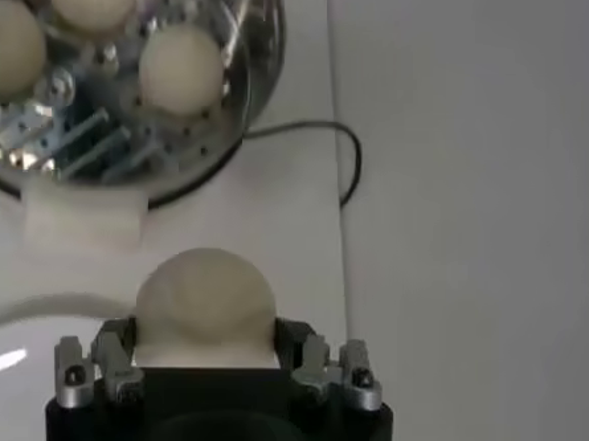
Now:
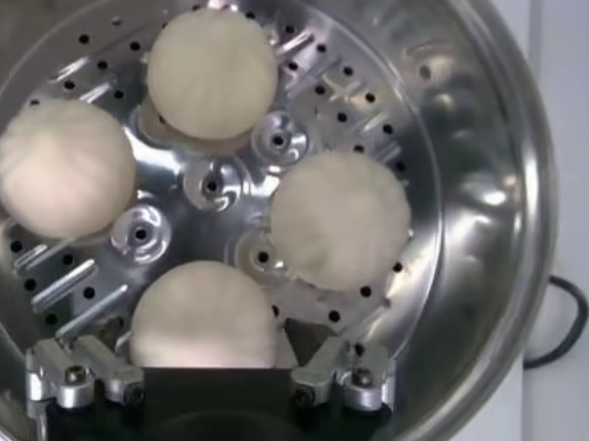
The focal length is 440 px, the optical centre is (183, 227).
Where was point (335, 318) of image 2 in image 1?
[187, 133]
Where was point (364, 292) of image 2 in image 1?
[205, 115]
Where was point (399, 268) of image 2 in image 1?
[226, 103]
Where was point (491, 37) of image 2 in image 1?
out of view
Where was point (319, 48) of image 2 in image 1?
out of view
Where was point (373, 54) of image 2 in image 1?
out of view
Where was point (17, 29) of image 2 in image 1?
out of view
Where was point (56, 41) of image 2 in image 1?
out of view
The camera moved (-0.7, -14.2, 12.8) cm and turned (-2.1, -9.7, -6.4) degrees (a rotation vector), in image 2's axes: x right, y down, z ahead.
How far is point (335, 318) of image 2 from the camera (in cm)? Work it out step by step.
Match in image 1: (187, 133)
Lens distortion: small
Without the rotation = (187, 133) rotated by (2.1, 9.7, 6.4) degrees = (274, 119)
Shift in y = 119 - 318 = -199 px
Pixels from centre = 119 - 227 = -108 px
Depth = (focal length * move down - pixels from centre * move ahead) / shift = (440 * (-14.2) - (-108) * 12.8) / (-199) = (-6248 - (-1382.4)) / (-199) = -4865.6 / (-199) = 24.5 cm
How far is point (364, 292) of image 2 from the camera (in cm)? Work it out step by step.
Match in image 1: (205, 115)
Lens distortion: small
Without the rotation = (205, 115) rotated by (2.1, 9.7, 6.4) degrees = (295, 102)
Shift in y = 102 - 292 = -190 px
Pixels from centre = 102 - 227 = -125 px
Depth = (focal length * move down - pixels from centre * move ahead) / shift = (440 * (-14.2) - (-125) * 12.8) / (-190) = (-6248 - (-1600)) / (-190) = -4648 / (-190) = 24.5 cm
